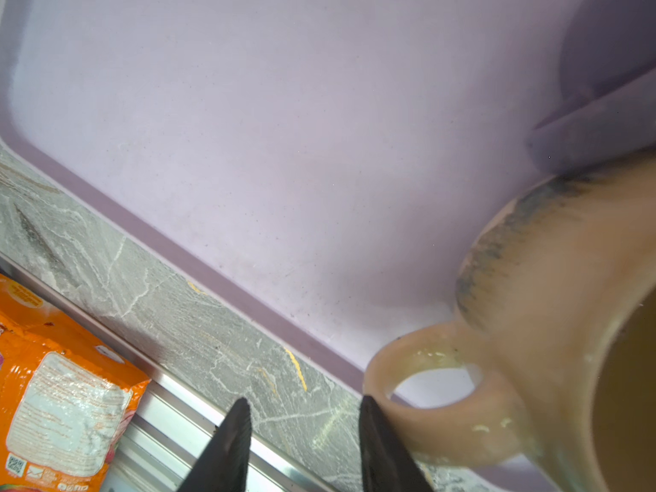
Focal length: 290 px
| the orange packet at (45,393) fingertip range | 17.6 cm |
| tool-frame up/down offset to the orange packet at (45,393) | 6.3 cm down |
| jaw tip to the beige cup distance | 7.6 cm |
